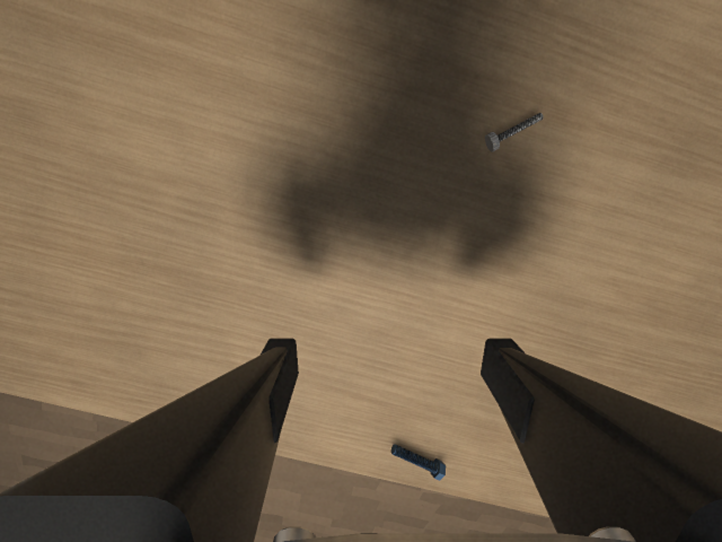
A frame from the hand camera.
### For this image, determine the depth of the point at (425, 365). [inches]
Looks like 6.2 in.

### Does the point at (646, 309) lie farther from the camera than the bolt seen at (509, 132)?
Yes.

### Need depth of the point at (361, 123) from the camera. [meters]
Approximately 0.119 m.

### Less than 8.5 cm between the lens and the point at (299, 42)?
No.

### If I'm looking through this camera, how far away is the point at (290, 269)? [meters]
0.142 m, roughly.

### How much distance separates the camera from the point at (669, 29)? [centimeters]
About 10.6 cm.

